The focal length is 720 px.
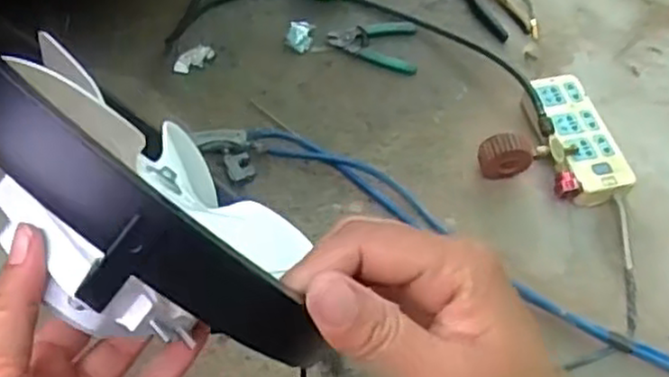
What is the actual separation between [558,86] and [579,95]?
1.22 inches

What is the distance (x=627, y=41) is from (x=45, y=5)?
79.5 cm

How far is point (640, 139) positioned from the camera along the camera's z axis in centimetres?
93.2

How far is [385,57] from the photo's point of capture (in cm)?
99.3

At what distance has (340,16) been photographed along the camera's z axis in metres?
1.019

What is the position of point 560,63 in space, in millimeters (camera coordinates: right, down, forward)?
(320, -177, 1032)

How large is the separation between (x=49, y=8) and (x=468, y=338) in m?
0.746

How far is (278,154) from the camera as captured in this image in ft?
2.864

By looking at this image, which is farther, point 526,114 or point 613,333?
point 526,114

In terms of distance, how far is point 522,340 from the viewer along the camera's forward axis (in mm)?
257

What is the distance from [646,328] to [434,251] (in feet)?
2.138

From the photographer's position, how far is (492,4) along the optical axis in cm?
106.4

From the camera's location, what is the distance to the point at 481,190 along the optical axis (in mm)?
896

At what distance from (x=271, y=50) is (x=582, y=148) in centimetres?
42.4

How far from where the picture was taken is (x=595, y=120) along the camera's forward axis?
0.934 metres

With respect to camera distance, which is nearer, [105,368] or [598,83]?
[105,368]

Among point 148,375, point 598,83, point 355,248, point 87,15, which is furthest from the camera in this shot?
point 598,83

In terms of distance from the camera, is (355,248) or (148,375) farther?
(148,375)

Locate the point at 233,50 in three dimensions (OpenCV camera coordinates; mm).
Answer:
(-138, -187, 970)

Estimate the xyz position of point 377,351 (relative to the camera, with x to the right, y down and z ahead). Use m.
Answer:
(0.014, 0.053, 0.238)

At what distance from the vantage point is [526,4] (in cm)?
108.7

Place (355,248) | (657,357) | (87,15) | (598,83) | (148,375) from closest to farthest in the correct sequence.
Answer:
(355,248), (148,375), (657,357), (87,15), (598,83)
